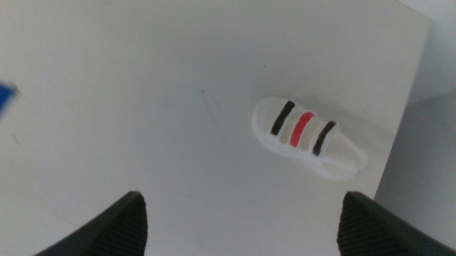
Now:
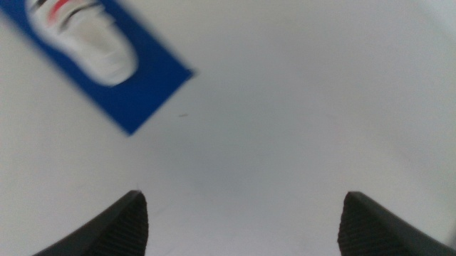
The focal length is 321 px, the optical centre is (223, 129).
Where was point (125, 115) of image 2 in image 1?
out of view
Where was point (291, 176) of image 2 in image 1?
[163, 179]
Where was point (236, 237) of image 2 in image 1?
out of view
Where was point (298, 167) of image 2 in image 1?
[169, 168]
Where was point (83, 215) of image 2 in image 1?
out of view
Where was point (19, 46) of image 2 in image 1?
out of view
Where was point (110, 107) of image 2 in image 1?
out of view
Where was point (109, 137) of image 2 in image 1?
out of view
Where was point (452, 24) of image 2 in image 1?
out of view
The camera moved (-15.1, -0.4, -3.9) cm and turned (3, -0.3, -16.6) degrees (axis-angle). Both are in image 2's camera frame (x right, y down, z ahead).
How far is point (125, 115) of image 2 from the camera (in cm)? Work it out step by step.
In image 1: out of view, so can't triangulate
Depth by eye ≈ 33.5 cm
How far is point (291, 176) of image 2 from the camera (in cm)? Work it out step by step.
In image 1: (163, 179)
Lens distortion: small
Without the rotation = (163, 179) rotated by (-3, 0.3, 16.6) degrees = (150, 177)
Disparity in x = 150 - 291 = -141 px
Pixels from centre = 150 - 223 = -73 px
Depth = (focal length * move right - pixels from centre * move ahead) / disparity = (321 * (-15.1) - (-73) * (-3.9)) / (-141) = (-4847.1 - 284.7) / (-141) = -5131.8 / (-141) = 36.4 cm
